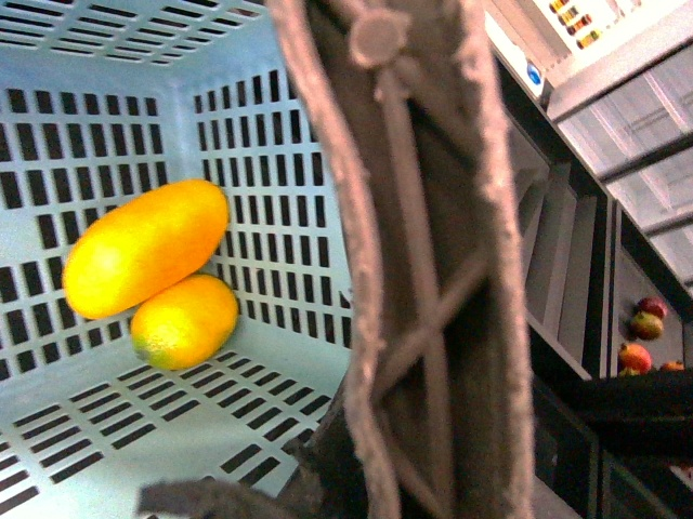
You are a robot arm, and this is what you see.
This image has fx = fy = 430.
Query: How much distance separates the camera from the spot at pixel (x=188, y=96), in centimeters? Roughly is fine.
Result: About 30cm
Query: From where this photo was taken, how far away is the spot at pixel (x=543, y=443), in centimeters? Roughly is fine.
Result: About 7cm
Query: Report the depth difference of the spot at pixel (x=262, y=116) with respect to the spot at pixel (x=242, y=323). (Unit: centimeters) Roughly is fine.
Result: About -5cm
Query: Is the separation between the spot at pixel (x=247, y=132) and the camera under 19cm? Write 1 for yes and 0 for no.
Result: 0
